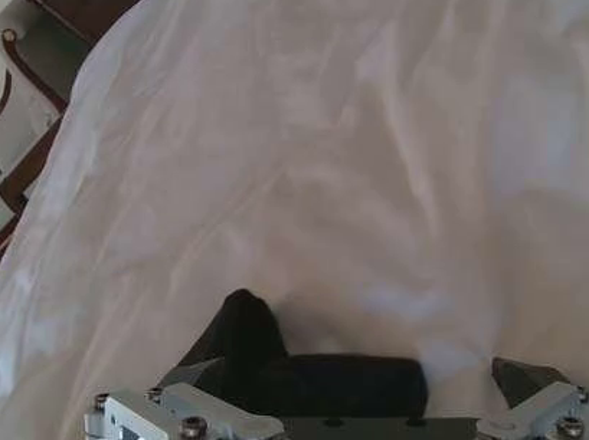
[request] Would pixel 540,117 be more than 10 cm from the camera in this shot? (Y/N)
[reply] Y.
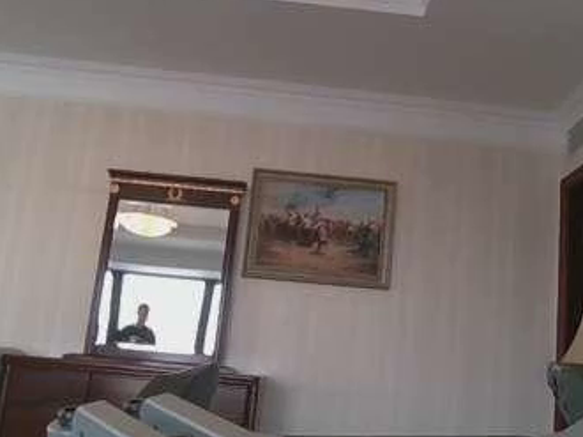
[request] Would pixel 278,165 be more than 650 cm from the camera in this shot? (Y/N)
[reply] N.
